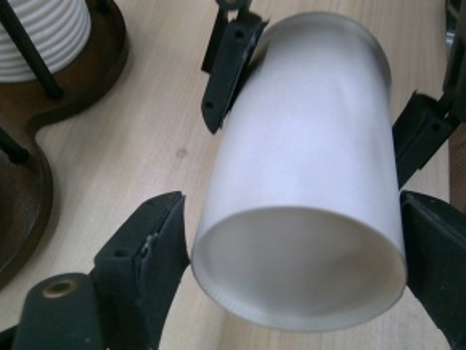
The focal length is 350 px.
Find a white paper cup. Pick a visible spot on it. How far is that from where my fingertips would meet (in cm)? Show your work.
Where the fingertips would meet: at (285, 216), depth ~ 11.4 cm
White paper cup: at (299, 251), depth ~ 6.8 cm
Ahead = object depth - fingertip depth = 6.8 - 11.4 = -4.6 cm
Right of the fingertips ~ -0.1 cm
Down from the fingertips ~ 0.4 cm
Straight-line distance = sqrt(ahead**2 + right**2 + down**2) = sqrt((-4.6)**2 + (-0.1)**2 + 0.4**2) = 4.6 cm
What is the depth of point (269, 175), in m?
0.065
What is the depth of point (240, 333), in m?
0.155
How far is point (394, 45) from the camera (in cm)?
23.8
